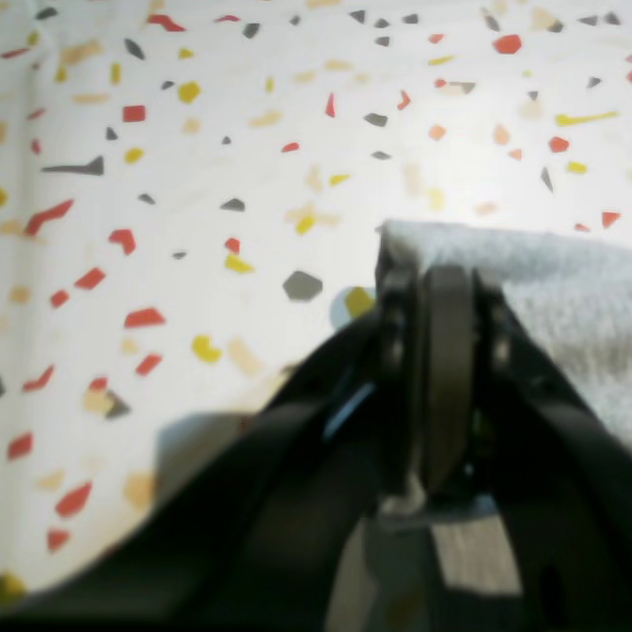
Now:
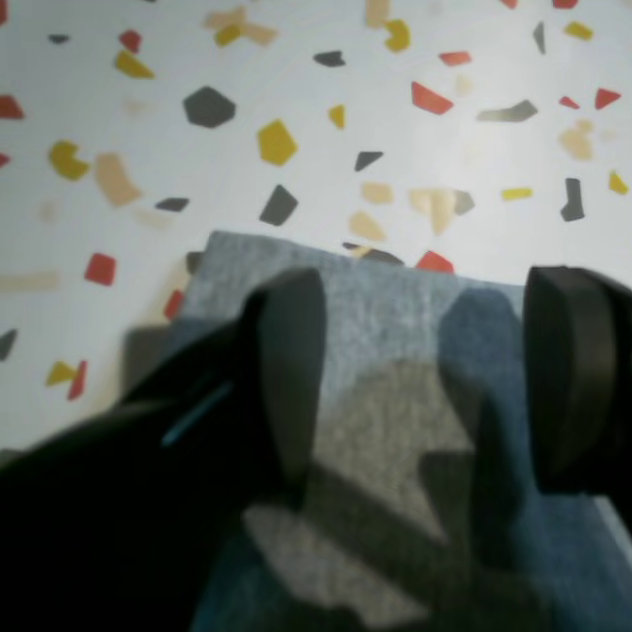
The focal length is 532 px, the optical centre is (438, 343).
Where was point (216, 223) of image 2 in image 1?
hidden
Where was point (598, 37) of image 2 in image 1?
[592, 170]
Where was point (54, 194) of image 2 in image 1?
[203, 377]
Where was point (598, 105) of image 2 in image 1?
[605, 225]
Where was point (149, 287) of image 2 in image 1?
hidden
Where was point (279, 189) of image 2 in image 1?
hidden
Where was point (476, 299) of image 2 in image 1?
hidden
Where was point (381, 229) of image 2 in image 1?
hidden
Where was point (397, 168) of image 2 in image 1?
hidden
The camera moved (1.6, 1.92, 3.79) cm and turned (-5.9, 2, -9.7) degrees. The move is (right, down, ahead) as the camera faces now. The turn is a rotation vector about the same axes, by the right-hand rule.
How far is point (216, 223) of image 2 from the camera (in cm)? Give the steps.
Same point in image 1: hidden, so can't triangulate
Depth ~ 14.4 cm
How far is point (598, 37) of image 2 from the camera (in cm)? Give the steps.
Same point in image 1: (592, 170)
Lens distortion: small
With the camera's turn undone = (592, 170) rotated by (5.9, -2, 9.7) degrees = (610, 138)
Disparity in y = 138 - 37 = 101 px
Pixels from centre = 138 - 343 = -205 px
Depth = (focal length * move down - pixels from centre * move ahead) / disparity = (532 * 1.92 - (-205) * 3.79) / 101 = (1021.44 - (-776.95)) / 101 = 1798.39 / 101 = 17.8 cm
